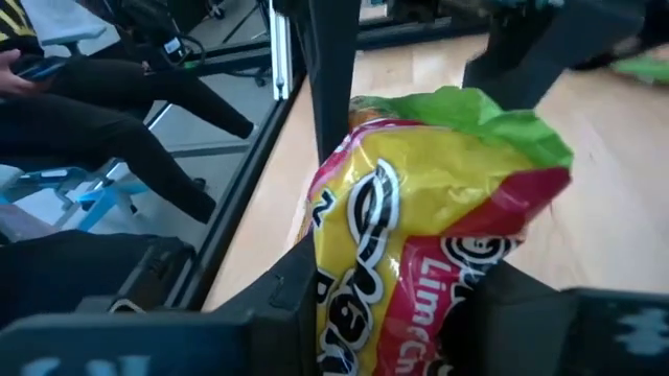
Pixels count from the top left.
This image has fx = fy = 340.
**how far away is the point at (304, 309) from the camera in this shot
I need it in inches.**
The camera's distance to the point at (304, 309) comes out to 3 inches.

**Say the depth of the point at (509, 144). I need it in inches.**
Seen from the camera, the point at (509, 144) lies at a depth of 3 inches.

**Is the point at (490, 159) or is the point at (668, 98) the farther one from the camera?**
Of the point at (490, 159) and the point at (668, 98), the camera is farther from the point at (668, 98).

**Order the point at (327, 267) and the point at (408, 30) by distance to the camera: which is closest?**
Between the point at (327, 267) and the point at (408, 30), the one that comes first in depth is the point at (327, 267).

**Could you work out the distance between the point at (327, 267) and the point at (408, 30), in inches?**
The point at (327, 267) and the point at (408, 30) are 17 inches apart.

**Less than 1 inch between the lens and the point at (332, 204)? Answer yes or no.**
No.

